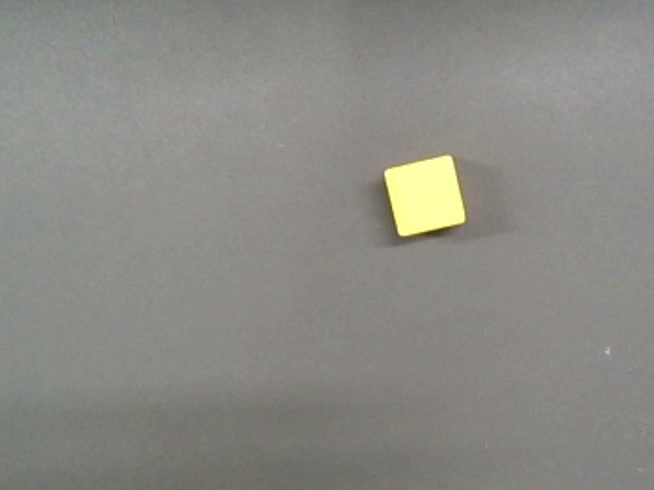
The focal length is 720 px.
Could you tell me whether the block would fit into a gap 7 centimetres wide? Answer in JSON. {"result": true}
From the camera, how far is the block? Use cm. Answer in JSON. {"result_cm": 51.6}
